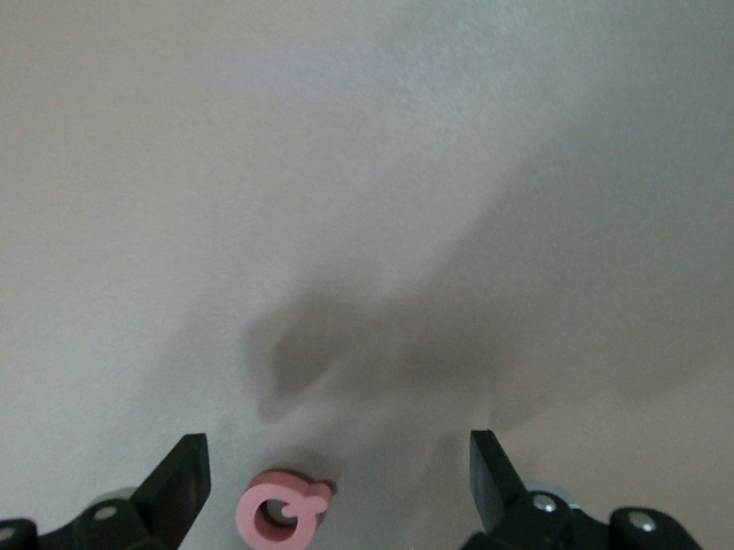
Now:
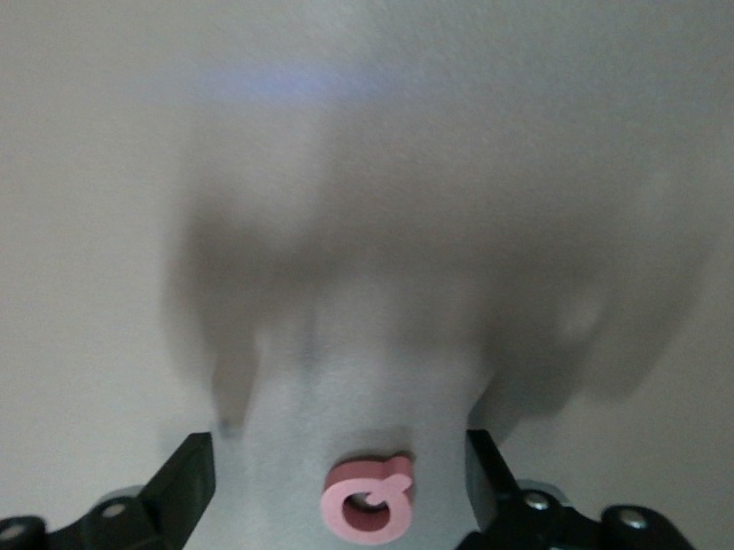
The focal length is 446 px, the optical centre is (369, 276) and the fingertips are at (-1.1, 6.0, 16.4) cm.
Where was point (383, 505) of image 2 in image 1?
[293, 520]
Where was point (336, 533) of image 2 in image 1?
[240, 530]
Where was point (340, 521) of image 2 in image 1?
[249, 520]
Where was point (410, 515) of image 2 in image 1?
[311, 537]
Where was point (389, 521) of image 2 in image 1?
[290, 537]
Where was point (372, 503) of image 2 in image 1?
[284, 515]
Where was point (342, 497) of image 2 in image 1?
[263, 499]
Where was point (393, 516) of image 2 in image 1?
[297, 533]
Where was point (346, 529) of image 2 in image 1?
[251, 530]
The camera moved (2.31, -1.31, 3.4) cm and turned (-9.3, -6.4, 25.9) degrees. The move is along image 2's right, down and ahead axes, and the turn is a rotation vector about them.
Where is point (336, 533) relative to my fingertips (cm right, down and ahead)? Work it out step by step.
Match in image 1: (240, 530)
Lens distortion: small
With the camera's turn undone = (240, 530) rotated by (9.3, 6.4, -25.9) degrees = (395, 458)
Disparity in y = 458 - 533 = -75 px
Pixels from centre = 458 - 276 = 182 px
Depth = (focal length * move down - pixels from centre * move ahead) / disparity = (446 * (-1.31) - 182 * 3.4) / (-75) = (-584.26 - 618.8) / (-75) = -1203.06 / (-75) = 16.0 cm
Right of the camera = (x - centre x) * depth / focal length = (336 - 369) * 16.0 / 446 = -1.2 cm
Down from the camera = (y - centre y) * depth / focal length = (533 - 276) * 16.0 / 446 = 9.2 cm
From the fingertips = (right, down, depth) - fingertips = (-1.2, 9.2, 16.0) - (-1.1, 6.0, 16.4) = (-0.1, 3.2, -0.4) cm
Between the fingers? no
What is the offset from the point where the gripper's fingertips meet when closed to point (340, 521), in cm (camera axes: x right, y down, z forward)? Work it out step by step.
Match in image 1: (249, 520)
Lens distortion: small
With the camera's turn undone = (249, 520) rotated by (9.3, 6.4, -25.9) degrees = (399, 447)
Disparity in y = 447 - 521 = -74 px
Pixels from centre = 447 - 276 = 171 px
Depth = (focal length * move down - pixels from centre * move ahead) / disparity = (446 * (-1.31) - 171 * 3.4) / (-74) = (-584.26 - 581.4) / (-74) = -1165.66 / (-74) = 15.8 cm
Right of the camera = (x - centre x) * depth / focal length = (340 - 369) * 15.8 / 446 = -1.0 cm
Down from the camera = (y - centre y) * depth / focal length = (521 - 276) * 15.8 / 446 = 8.7 cm
From the fingertips = (right, down, depth) - fingertips = (-1.0, 8.7, 15.8) - (-1.1, 6.0, 16.4) = (0.1, 2.7, -0.6) cm
Between the fingers? no
